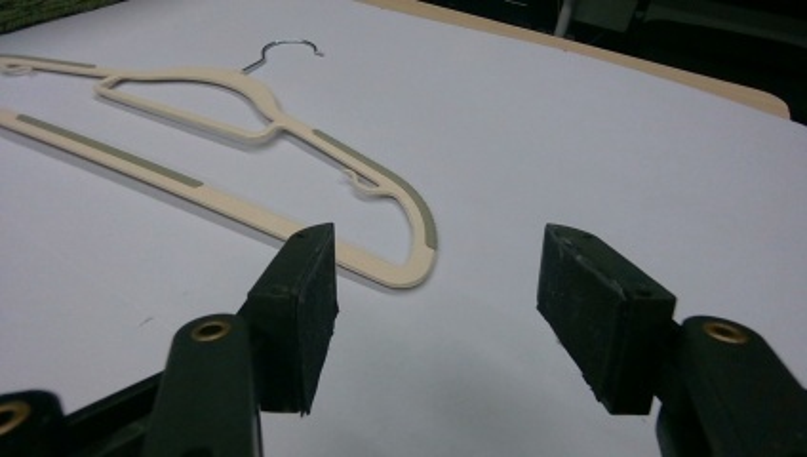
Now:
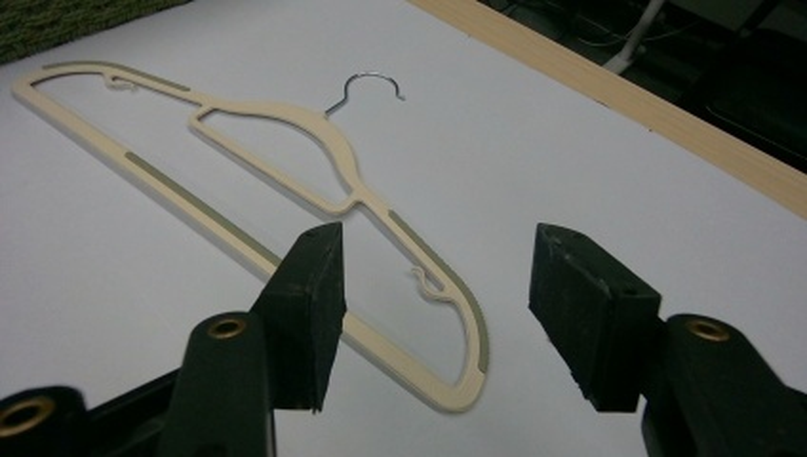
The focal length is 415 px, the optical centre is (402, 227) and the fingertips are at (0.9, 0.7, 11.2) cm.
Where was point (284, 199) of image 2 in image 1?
[202, 139]
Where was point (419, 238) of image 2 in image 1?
[345, 146]
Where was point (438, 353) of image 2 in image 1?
[381, 240]
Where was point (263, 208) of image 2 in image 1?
[178, 148]
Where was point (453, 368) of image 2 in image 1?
[400, 251]
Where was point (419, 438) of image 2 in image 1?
[368, 319]
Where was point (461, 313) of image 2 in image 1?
[401, 202]
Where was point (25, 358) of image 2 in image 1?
out of view
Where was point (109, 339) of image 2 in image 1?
out of view
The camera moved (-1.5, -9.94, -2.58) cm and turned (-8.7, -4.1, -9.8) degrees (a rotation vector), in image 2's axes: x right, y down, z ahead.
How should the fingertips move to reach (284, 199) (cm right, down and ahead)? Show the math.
Same point in image 1: (202, 139)
Lens distortion: small
With the camera's turn undone = (202, 139) rotated by (8.7, 4.1, 9.8) degrees = (252, 43)
Shift in y = 43 - 199 = -156 px
Pixels from centre = 43 - 227 = -184 px
Depth = (focal length × move down - pixels from centre × move ahead) / shift = (415 × (-9.94) - (-184) × (-2.58)) / (-156) = (-4125.1 - 474.72) / (-156) = -4599.82 / (-156) = 29.5 cm
Right of the camera = (x - centre x) × depth / focal length = (284 - 402) × 29.5 / 415 = -8.4 cm
Down from the camera = (y - centre y) × depth / focal length = (199 - 227) × 29.5 / 415 = -2.0 cm
Offset = (right, down, depth) - fingertips = (-8.4, -2.0, 29.5) - (0.9, 0.7, 11.2) = (-9.3, -2.7, 18.3) cm
Would closing now pinch that exact spot? no
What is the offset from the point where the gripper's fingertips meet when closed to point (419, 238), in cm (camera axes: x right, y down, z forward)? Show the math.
Same point in image 1: (345, 146)
Lens distortion: small
With the camera's turn undone = (345, 146) rotated by (8.7, 4.1, 9.8) degrees = (394, 73)
Shift in y = 73 - 238 = -165 px
Pixels from centre = 73 - 227 = -154 px
Depth = (focal length × move down - pixels from centre × move ahead) / shift = (415 × (-9.94) - (-154) × (-2.58)) / (-165) = (-4125.1 - 397.32) / (-165) = -4522.42 / (-165) = 27.4 cm
Right of the camera = (x - centre x) × depth / focal length = (419 - 402) × 27.4 / 415 = 1.1 cm
Down from the camera = (y - centre y) × depth / focal length = (238 - 227) × 27.4 / 415 = 0.7 cm
Offset = (right, down, depth) - fingertips = (1.1, 0.7, 27.4) - (0.9, 0.7, 11.2) = (0.2, 0.0, 16.2) cm
Would closing now pinch that exact spot? no
